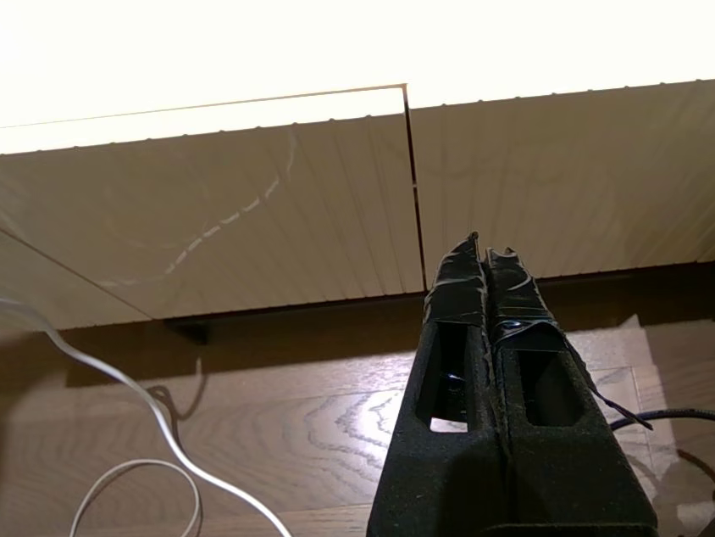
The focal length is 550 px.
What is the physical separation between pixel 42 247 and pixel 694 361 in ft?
2.357

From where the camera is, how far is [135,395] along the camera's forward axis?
2.613 feet

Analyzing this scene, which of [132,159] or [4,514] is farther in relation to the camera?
[4,514]

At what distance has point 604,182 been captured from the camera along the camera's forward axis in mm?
416

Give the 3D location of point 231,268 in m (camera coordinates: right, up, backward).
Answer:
(-0.116, -0.001, -0.541)

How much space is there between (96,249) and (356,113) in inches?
10.78

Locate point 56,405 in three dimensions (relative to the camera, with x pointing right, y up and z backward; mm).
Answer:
(-412, -191, -812)

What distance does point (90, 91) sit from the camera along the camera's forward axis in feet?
1.241

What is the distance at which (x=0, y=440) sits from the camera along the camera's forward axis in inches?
31.83

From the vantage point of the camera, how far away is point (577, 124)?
349 mm

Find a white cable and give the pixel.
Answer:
(163,416)

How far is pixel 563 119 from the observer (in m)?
0.344

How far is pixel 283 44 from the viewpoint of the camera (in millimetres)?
367

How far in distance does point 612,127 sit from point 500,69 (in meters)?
0.088

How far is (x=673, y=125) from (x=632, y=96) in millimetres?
51

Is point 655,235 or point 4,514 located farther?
point 4,514

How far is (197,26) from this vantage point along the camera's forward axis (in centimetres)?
38.4

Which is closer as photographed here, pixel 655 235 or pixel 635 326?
pixel 655 235
